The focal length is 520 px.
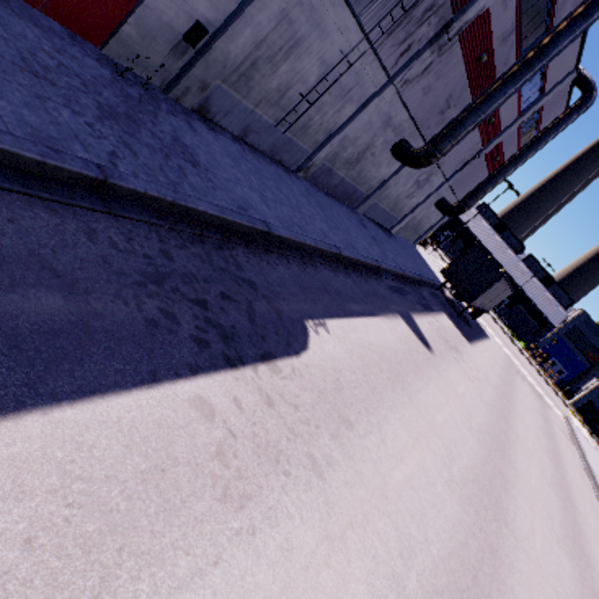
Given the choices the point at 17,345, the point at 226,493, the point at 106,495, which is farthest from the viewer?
the point at 226,493

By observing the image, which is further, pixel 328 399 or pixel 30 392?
pixel 328 399

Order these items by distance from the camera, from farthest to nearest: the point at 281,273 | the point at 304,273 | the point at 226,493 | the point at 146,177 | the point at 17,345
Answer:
the point at 304,273, the point at 281,273, the point at 146,177, the point at 226,493, the point at 17,345

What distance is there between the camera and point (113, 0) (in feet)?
34.7

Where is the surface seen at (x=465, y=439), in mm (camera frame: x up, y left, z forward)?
(-3806, -4560, 13960)

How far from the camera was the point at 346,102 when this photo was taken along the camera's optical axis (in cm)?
1860

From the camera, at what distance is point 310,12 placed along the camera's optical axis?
545 inches

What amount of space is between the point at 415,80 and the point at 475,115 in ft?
13.3

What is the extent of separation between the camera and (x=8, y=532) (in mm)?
3472

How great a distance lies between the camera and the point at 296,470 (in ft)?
21.4

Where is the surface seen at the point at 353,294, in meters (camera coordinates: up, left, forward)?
(0.15, -1.63, 15.27)

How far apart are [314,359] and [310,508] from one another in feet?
11.6

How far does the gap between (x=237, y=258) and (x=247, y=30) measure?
647 centimetres

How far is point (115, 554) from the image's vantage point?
154 inches

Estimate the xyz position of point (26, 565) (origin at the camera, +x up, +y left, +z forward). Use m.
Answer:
(-1.67, 1.70, 3.42)

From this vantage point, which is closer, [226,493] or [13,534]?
[13,534]

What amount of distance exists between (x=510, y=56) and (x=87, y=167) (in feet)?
75.6

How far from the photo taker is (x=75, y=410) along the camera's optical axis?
179 inches

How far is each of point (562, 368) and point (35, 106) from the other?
80535mm

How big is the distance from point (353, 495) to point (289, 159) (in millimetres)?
14740

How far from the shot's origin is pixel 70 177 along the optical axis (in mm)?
6878

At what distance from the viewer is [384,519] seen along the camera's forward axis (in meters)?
7.39

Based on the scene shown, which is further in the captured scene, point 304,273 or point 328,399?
point 304,273
